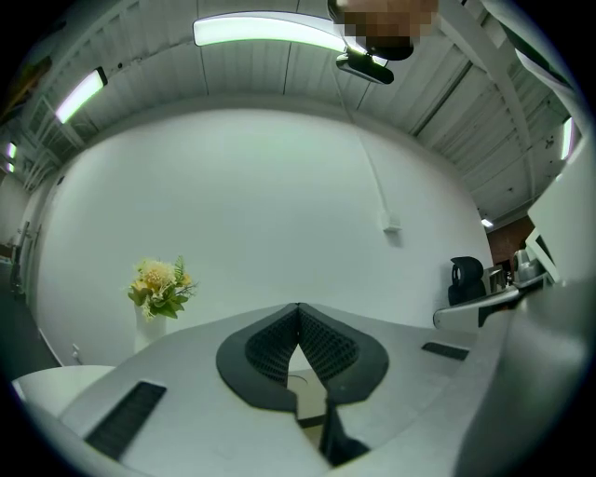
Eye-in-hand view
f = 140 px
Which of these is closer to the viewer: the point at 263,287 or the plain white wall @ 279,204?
The point at 263,287.

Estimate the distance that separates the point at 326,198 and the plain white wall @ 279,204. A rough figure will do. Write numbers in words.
Twenty centimetres.

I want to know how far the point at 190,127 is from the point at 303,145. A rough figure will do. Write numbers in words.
Seventy-seven centimetres.

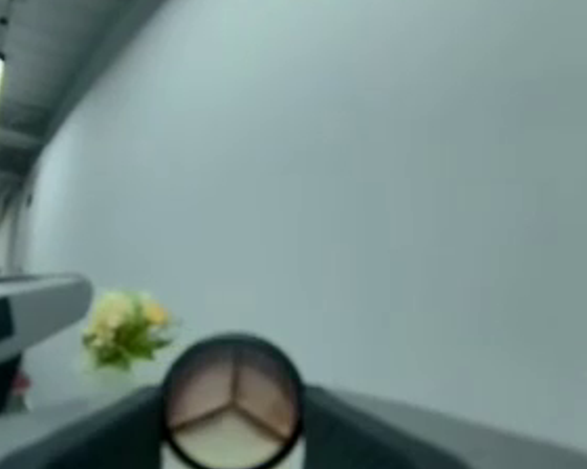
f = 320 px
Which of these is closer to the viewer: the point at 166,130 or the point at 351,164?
The point at 351,164.

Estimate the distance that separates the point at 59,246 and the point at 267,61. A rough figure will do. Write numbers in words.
One hundred fifty-two centimetres.

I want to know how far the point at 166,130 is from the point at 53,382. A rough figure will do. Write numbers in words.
One hundred fifty-one centimetres.

